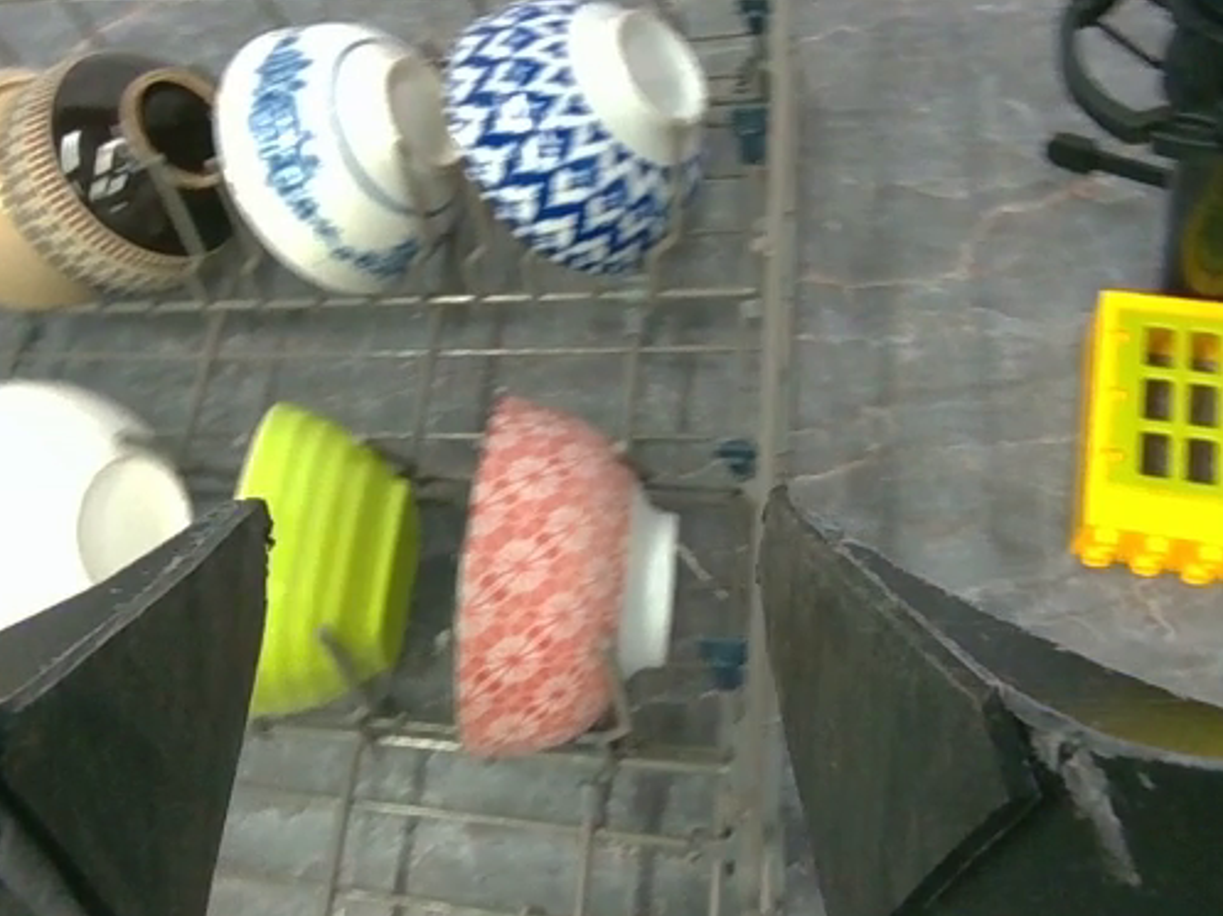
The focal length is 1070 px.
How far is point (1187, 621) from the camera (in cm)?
37.0
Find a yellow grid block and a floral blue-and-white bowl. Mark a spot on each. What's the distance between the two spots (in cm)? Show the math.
Yellow grid block: pixel (1192, 402), depth ~ 37.4 cm
Floral blue-and-white bowl: pixel (577, 82), depth ~ 37.7 cm
Gap in the image plane ~ 24.6 cm
Depth gap = 37.7 - 37.4 = 0.3 cm
Distance = sqrt(gap in the image plane**2 + depth gap**2) = sqrt(24.6**2 + 0.3**2) = 24.6 cm
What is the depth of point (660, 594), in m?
0.32
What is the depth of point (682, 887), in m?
0.37
